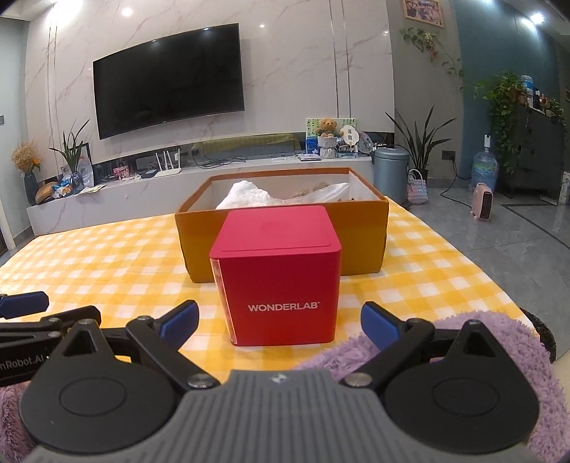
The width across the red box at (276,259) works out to 11.3 cm.
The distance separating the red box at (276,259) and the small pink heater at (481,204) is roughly 178.8 cm.
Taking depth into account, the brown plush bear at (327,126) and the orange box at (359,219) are 168.2 cm apart.
